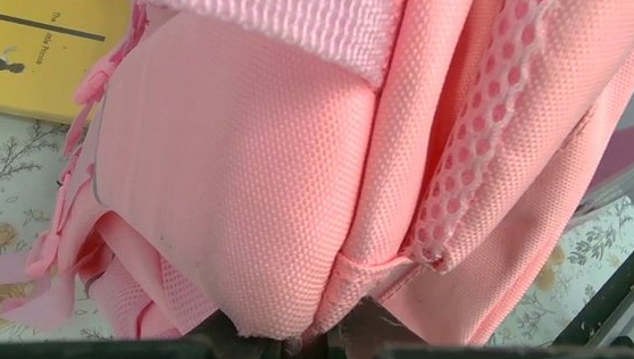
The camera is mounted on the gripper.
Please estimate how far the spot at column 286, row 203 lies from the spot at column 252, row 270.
0.013 m
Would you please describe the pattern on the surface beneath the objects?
A plant-like pattern
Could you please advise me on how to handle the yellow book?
Gently, without bending its cover.
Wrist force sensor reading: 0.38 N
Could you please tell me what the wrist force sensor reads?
0.38 N
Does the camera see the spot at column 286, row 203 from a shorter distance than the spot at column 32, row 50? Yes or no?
yes
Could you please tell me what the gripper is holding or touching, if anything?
The gripper appears to be touching a pink fabric bag.
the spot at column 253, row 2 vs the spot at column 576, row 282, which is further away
the spot at column 576, row 282
